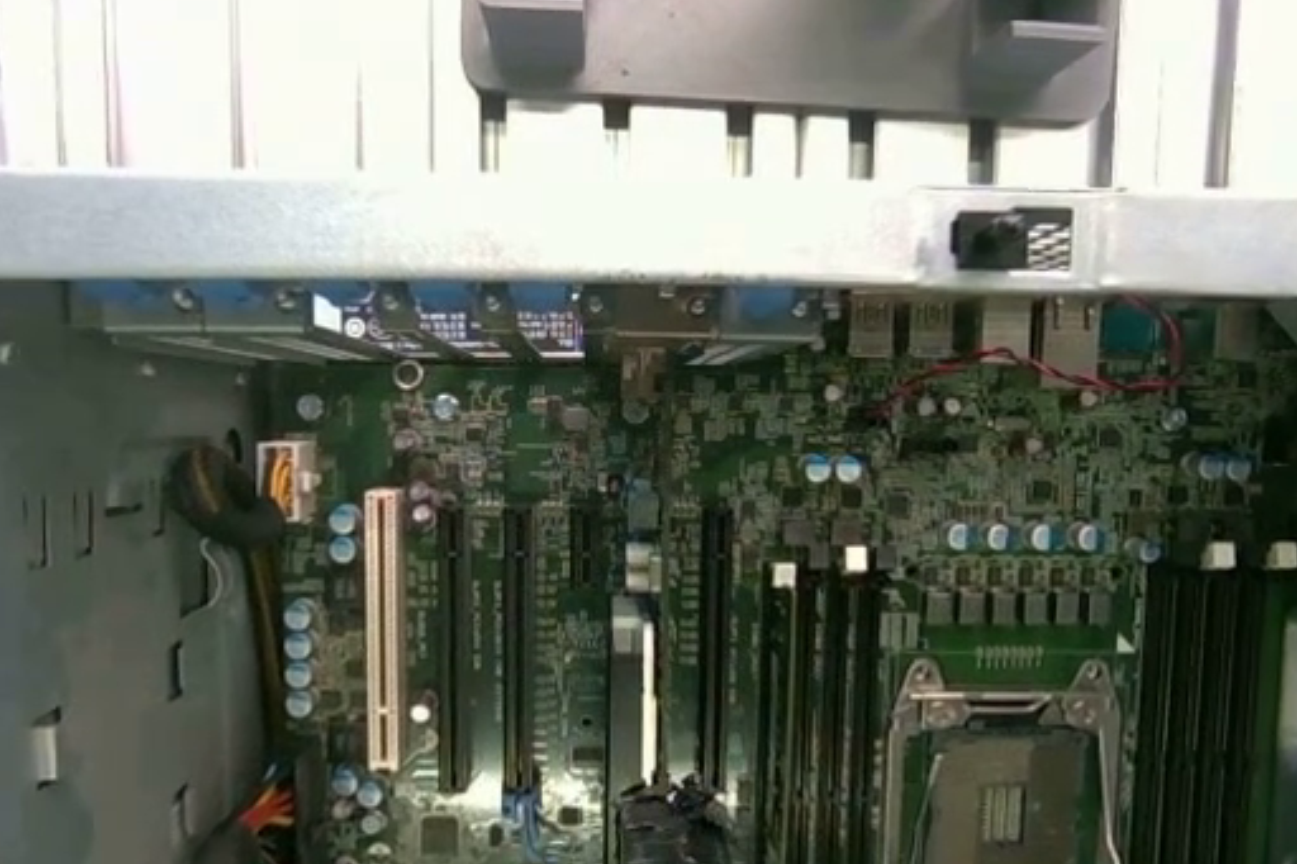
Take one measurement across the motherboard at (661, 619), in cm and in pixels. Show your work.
Real span ≈ 28.2 cm
Edge pixels: (283, 610), (1180, 632)
Span in the image = √((1180 - 283)² + (632 - 610)²) = 897 px
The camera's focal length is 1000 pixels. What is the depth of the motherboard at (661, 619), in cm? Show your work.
Depth = focal length · real span / span in the image = 1000 · 28.2 / 897 = 31.4 cm
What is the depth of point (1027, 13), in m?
0.300
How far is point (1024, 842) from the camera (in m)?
0.323
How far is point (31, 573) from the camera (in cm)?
18.9
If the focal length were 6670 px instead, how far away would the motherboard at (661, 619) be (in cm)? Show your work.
Depth = focal length · real span / span in the image = 6670 · 28.2 / 897 = 209.7 cm
